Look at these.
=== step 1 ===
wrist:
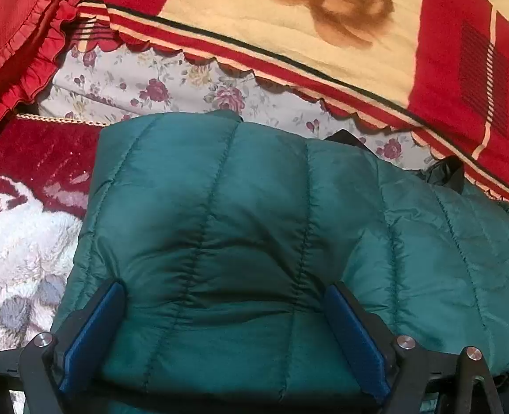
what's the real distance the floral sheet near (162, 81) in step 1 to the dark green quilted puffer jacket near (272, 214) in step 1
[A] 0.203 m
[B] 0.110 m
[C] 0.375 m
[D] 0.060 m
[A] 0.203 m
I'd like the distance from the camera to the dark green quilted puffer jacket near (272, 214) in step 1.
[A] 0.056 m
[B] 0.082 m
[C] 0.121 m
[C] 0.121 m
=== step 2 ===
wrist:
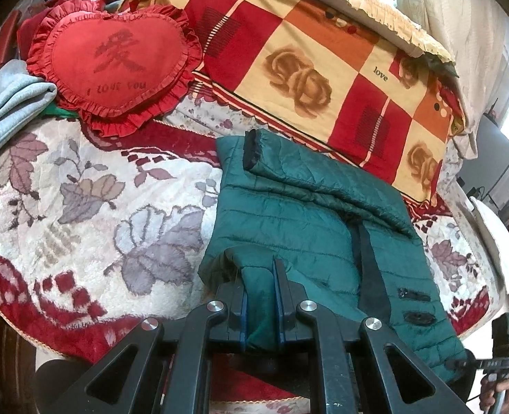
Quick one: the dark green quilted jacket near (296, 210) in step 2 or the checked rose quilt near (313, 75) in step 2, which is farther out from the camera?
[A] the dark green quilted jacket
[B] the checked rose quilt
[B] the checked rose quilt
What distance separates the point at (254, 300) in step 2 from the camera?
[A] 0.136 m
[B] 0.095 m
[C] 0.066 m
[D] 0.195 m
[B] 0.095 m
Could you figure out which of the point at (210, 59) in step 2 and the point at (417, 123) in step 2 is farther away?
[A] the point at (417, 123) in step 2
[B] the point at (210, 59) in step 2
[A] the point at (417, 123) in step 2
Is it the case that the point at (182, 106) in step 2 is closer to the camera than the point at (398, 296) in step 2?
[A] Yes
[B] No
[B] No
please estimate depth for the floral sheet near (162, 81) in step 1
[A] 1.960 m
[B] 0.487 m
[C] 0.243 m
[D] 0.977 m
[C] 0.243 m
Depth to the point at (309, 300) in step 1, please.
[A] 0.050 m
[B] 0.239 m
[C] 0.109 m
[C] 0.109 m
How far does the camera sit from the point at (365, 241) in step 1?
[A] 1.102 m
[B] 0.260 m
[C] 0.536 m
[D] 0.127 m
[D] 0.127 m
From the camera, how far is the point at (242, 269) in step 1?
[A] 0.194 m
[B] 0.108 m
[B] 0.108 m
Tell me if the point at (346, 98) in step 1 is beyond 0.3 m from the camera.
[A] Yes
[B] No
[B] No
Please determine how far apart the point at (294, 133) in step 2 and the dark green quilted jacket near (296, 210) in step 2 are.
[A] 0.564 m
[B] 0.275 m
[B] 0.275 m
